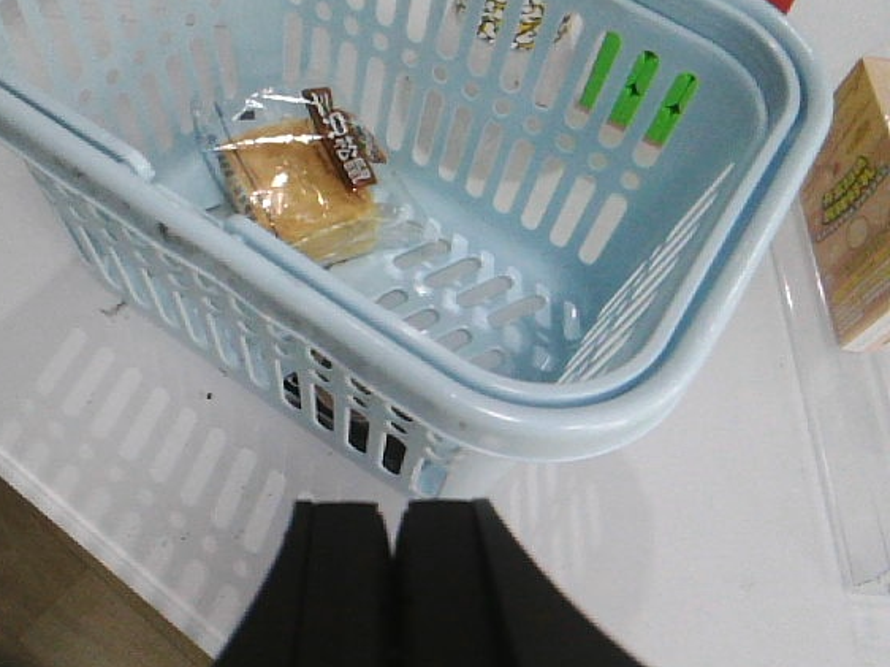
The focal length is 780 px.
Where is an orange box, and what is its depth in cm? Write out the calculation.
Position in the image: (846, 192)
Edge pixels: (845, 78), (845, 349)
Apparent size = 349 - 78 = 271 px
Real size: about 16.6 cm
Distance from the camera = focal length * real size / apparent size = 780 * 16.6 / 271 = 47.8 cm
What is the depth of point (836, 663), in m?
0.376
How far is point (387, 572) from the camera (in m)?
0.097
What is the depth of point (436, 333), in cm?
43.4
